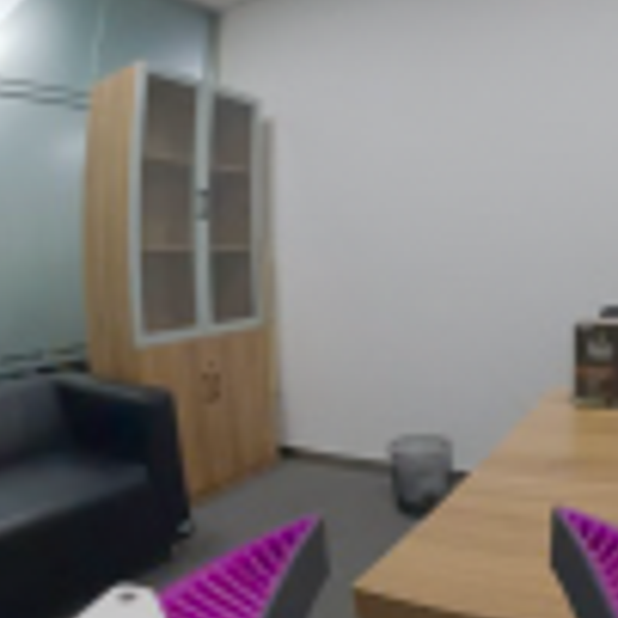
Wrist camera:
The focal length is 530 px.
Please tell me the depth of the surface at (64, 523) as seen from the camera. 1.35m
Depth-wise, the surface at (584, 39) or the surface at (351, 290): which comes first? the surface at (584, 39)
Tell me the distance from the viewpoint to the surface at (480, 474). 0.60m
Please verify whether the lens is less than 3m from the surface at (235, 131). Answer yes or no. yes
